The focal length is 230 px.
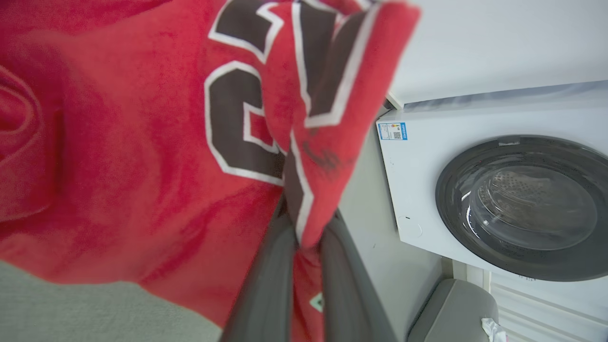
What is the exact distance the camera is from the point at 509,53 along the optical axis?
524 millimetres

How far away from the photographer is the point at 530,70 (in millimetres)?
545

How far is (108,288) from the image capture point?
5.81 inches

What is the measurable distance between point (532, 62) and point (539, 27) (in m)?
0.100

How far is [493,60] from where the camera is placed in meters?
0.554

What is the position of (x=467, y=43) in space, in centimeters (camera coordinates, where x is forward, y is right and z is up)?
(53.4, 39.1, 29.5)

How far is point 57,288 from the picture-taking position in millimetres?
131

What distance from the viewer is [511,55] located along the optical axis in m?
0.527

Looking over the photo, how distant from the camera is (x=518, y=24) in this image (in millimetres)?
470

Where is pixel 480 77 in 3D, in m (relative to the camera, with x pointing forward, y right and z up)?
(0.590, 0.466, 0.235)

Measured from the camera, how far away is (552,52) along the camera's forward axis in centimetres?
48.9

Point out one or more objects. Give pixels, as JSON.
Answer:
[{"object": "garment", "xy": [143, 143]}, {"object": "washing machine", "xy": [513, 190]}]
